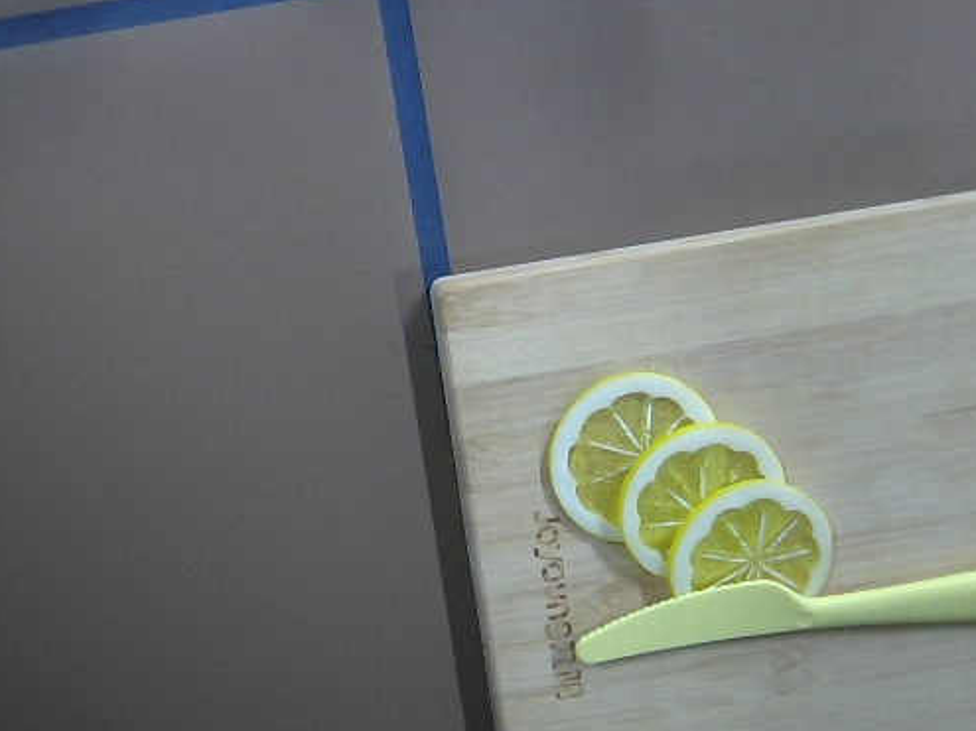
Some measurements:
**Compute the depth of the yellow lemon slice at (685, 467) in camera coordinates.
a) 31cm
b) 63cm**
a) 31cm

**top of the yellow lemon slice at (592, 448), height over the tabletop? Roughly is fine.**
2cm.

